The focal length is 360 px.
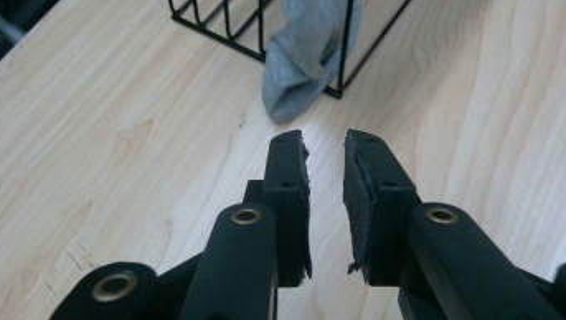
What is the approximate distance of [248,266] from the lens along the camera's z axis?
6.1cm

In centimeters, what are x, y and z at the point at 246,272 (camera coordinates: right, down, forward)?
(-0.6, 1.9, 6.0)

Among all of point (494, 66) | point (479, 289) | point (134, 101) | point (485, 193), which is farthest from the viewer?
point (134, 101)

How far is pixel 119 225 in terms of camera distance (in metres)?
0.23

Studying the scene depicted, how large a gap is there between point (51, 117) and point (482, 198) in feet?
1.00

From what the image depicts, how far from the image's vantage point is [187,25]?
284 millimetres

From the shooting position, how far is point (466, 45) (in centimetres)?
21.4

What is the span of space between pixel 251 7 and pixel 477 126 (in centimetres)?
18.3

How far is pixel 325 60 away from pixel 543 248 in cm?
15.3

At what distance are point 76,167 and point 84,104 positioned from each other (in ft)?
0.17

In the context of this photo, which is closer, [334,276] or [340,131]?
[334,276]

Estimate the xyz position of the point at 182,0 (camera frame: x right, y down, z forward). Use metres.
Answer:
(-0.082, -0.131, 0.301)

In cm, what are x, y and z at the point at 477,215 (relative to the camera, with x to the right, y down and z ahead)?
(9.8, 2.8, 17.5)

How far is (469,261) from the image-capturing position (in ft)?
0.19

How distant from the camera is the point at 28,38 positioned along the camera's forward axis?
1.096ft

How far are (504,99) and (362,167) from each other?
0.15 metres

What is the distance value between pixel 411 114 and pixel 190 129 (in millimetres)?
142

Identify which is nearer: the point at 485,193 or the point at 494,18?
the point at 485,193

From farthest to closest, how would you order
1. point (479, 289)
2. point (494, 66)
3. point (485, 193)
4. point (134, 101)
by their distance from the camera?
point (134, 101) → point (494, 66) → point (485, 193) → point (479, 289)

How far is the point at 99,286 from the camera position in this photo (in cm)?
6.1

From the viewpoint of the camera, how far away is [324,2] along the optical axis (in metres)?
0.19

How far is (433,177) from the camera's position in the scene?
18.7 centimetres

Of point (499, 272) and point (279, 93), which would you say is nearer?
point (499, 272)
